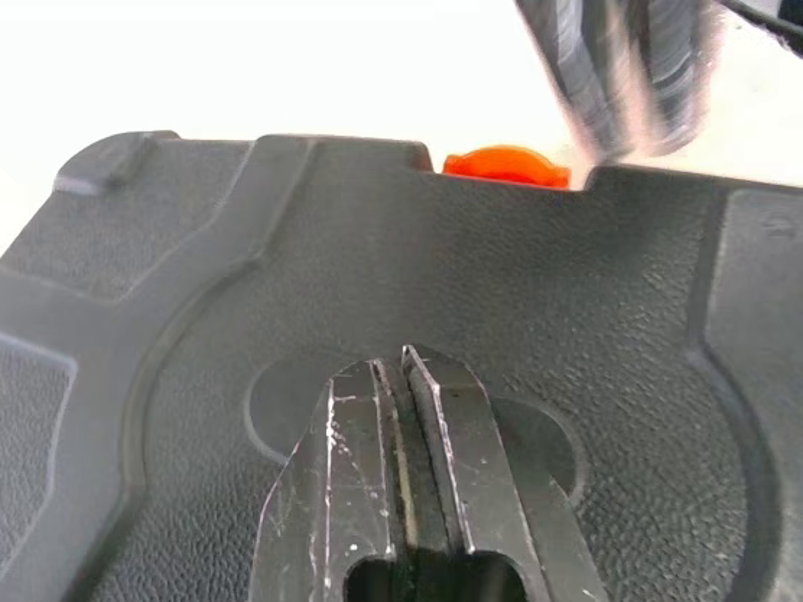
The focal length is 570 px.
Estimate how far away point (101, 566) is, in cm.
10.8
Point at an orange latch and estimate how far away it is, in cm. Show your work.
Location: (506, 163)
Edges: (448, 156), (570, 172)
Size in the image = √((570 - 448)² + (172 - 156)²) = 123 px
Actual size ≈ 3.1 cm
Distance = focal length × actual size / size in the image = 570 × 3.1 / 123 = 14.4 cm
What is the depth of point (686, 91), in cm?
8.5
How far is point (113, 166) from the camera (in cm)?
16.0
